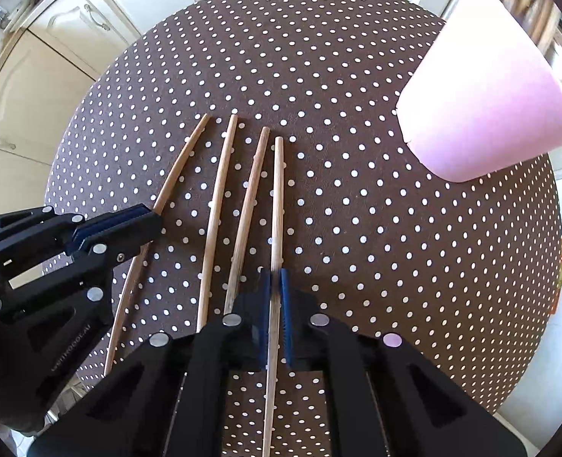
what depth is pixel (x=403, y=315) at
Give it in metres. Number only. 0.113
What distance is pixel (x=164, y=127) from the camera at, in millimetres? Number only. 122
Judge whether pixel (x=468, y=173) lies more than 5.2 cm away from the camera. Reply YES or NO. YES
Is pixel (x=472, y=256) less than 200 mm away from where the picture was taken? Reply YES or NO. YES
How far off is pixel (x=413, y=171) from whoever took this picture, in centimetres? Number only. 11.3
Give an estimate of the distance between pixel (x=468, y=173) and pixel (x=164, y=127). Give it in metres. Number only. 0.183
